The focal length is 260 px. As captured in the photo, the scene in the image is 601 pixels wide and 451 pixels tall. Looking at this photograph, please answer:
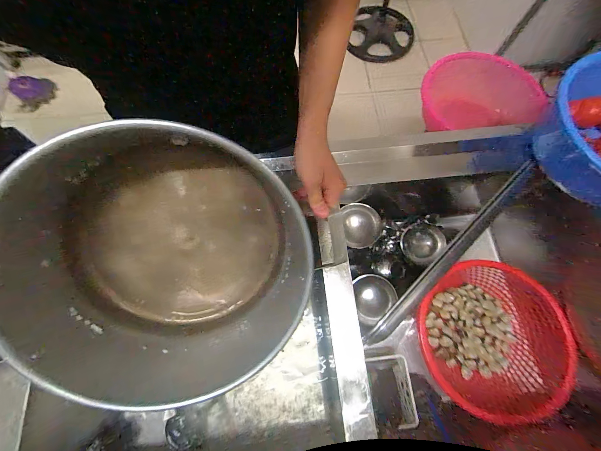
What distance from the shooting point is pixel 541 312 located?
0.63 meters

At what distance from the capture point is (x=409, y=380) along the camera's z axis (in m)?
0.60

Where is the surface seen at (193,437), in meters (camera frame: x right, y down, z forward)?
(-0.245, 0.485, 0.587)

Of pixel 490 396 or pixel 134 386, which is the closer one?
pixel 134 386

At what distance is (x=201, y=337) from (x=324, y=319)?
11.33 inches

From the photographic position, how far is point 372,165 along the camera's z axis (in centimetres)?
204.5

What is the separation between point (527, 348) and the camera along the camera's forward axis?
65.9 centimetres

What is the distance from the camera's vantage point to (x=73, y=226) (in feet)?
1.34

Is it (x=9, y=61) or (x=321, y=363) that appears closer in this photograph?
(x=321, y=363)

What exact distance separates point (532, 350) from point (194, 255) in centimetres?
85.1

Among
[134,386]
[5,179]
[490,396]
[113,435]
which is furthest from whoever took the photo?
[490,396]

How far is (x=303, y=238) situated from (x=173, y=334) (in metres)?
0.34

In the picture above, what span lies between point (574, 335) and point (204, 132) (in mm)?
869

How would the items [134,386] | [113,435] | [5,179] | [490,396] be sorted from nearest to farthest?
[5,179] → [134,386] → [113,435] → [490,396]

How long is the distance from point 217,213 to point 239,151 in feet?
0.72

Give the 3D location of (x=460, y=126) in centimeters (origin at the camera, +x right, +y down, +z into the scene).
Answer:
(50.9, -31.7, 81.9)

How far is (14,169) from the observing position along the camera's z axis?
0.827ft

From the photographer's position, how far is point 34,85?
5.016 feet

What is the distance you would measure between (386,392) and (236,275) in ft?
1.55

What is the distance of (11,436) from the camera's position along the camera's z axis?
15.58 inches

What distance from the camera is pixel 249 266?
53.8 centimetres

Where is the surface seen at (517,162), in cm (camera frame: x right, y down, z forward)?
(47.7, -13.7, 56.4)
